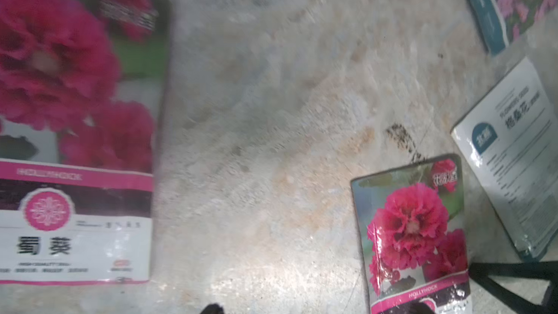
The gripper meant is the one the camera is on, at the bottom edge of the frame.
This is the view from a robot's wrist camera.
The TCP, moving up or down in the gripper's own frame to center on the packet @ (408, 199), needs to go 3.5 centimetres down.
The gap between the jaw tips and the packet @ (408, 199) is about 15.3 centimetres.
